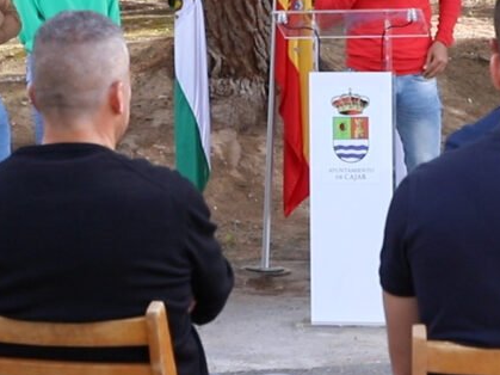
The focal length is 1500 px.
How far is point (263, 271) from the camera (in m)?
7.12
